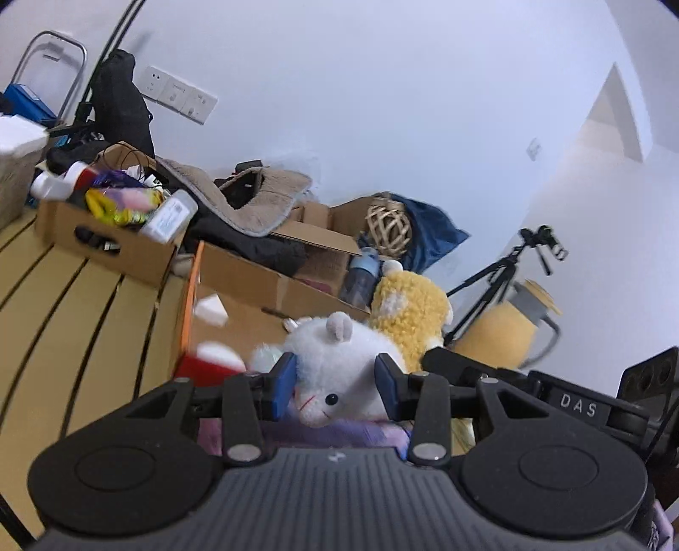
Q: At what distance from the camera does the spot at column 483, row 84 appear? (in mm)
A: 941 millimeters
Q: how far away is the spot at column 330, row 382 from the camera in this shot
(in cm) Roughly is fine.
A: 14 centimeters
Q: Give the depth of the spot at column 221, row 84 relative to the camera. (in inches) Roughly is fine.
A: 29 inches
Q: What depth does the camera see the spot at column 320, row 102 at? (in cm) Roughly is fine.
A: 85 centimeters
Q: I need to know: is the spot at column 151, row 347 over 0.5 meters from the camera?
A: no
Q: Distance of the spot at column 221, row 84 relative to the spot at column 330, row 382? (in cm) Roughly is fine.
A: 92 centimeters
